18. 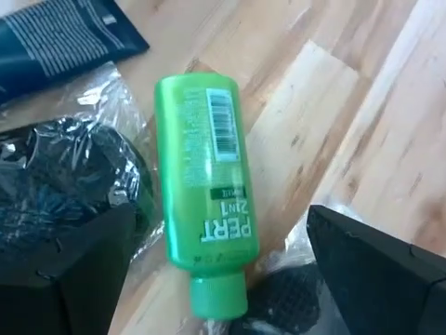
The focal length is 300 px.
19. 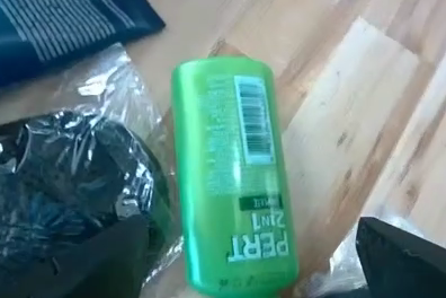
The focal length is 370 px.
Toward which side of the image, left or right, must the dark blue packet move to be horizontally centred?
right
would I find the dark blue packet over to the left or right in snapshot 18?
left
